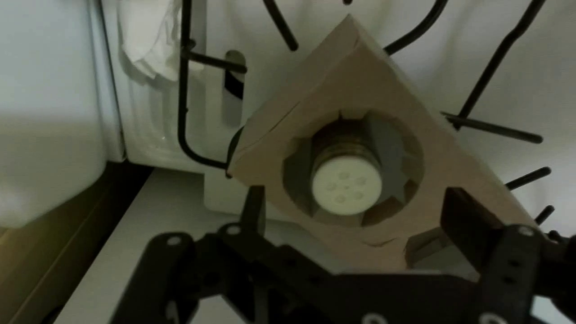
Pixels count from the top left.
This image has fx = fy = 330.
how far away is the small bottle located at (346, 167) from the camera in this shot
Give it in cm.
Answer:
about 17.6 centimetres
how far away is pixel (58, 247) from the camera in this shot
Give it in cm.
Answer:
about 37.5 centimetres
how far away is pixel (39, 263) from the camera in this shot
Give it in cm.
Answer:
about 34.9 centimetres
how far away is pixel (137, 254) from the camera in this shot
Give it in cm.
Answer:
about 33.2 centimetres
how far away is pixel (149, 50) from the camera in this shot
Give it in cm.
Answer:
about 26.3 centimetres
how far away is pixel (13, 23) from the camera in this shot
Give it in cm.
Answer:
about 21.2 centimetres
